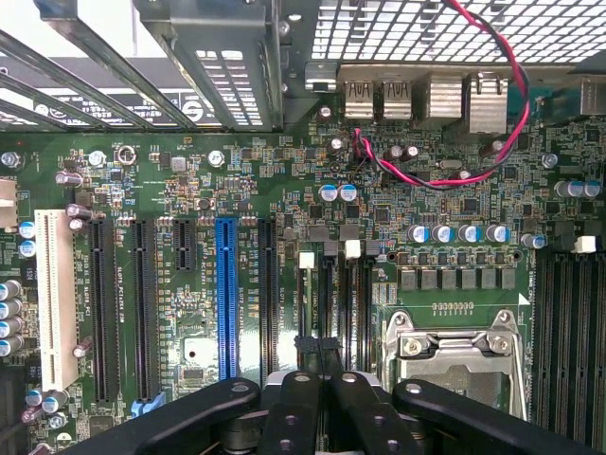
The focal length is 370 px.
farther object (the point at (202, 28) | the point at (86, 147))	the point at (86, 147)
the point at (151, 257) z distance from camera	18.5 centimeters
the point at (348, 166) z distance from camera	18.8 centimeters
